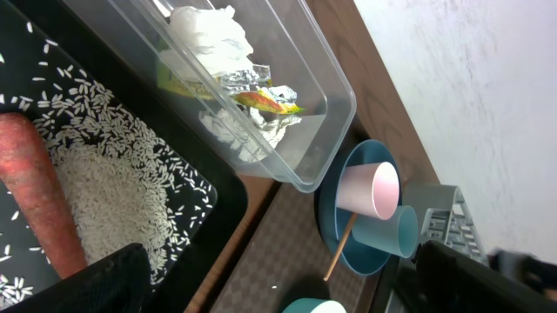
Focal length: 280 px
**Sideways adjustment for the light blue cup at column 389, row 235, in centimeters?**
15 to the right

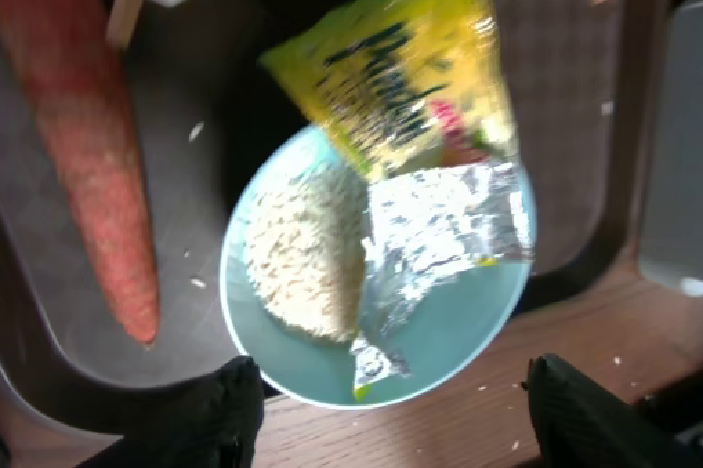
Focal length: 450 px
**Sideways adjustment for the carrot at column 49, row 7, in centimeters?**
9 to the left

